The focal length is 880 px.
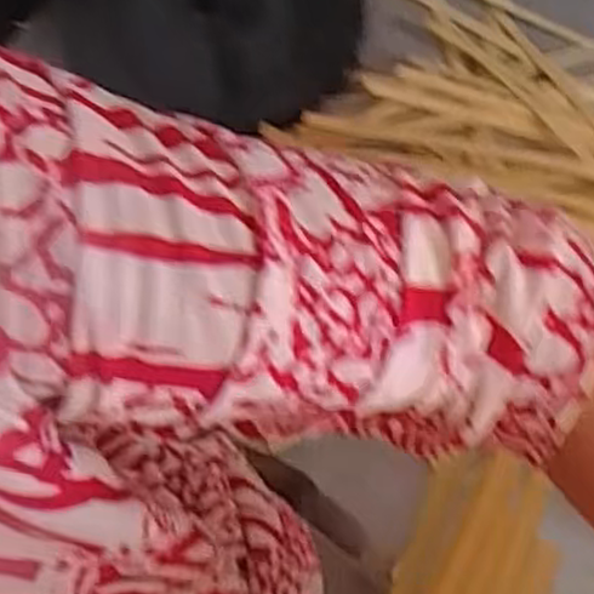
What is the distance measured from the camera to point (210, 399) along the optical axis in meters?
0.223

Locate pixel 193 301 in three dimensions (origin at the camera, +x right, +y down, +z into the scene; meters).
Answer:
(-0.023, 0.001, 0.210)

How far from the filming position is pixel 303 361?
22.1cm

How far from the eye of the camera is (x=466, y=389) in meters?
0.238

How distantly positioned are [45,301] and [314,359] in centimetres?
6.4

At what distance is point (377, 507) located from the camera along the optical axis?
0.797m

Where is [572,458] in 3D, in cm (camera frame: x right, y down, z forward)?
(7.8, 4.6, 23.8)

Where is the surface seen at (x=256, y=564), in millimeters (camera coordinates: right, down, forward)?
(-19, 132, 433)

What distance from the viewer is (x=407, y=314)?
0.748 feet

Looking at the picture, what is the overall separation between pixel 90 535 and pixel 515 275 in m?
0.150

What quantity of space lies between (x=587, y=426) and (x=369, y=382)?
0.060 meters

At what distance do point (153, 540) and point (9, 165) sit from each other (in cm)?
14.8

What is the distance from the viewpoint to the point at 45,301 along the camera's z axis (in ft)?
0.666

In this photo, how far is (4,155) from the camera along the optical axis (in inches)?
7.94

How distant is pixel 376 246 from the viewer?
0.230 m

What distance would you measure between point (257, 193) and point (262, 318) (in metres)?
0.032

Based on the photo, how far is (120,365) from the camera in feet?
0.689
